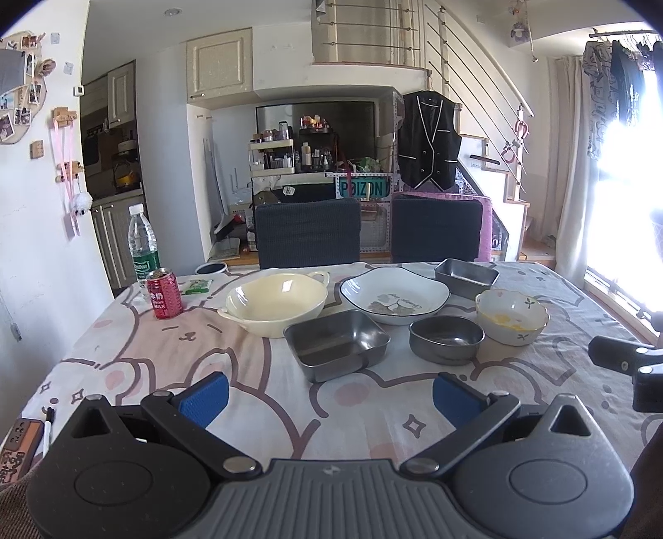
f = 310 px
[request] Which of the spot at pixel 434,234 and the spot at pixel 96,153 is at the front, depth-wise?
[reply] The spot at pixel 434,234.
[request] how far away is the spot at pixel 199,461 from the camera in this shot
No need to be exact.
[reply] About 6 cm.
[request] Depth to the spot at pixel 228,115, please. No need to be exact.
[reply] About 213 cm.
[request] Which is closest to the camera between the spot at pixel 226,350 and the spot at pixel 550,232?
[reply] The spot at pixel 226,350.
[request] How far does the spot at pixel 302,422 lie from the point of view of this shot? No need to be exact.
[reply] About 35 cm.
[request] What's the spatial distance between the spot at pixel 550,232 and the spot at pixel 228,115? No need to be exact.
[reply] About 326 cm.
